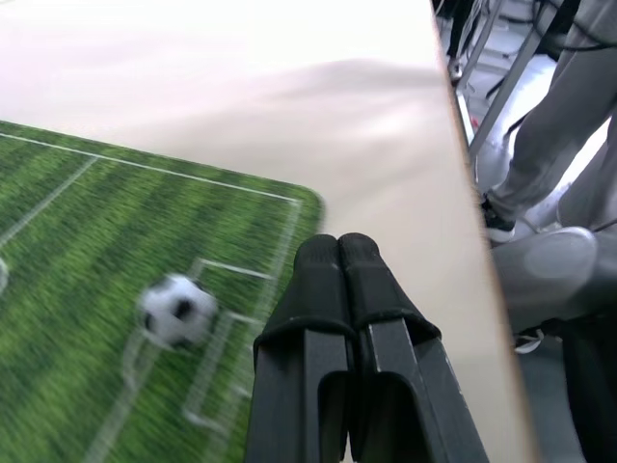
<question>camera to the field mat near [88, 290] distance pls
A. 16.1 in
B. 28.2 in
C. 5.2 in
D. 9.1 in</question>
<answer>C.</answer>
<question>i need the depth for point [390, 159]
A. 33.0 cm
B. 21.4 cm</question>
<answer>B.</answer>
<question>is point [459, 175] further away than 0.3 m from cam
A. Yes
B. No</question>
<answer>B.</answer>
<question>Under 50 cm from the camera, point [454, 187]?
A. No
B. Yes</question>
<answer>B.</answer>
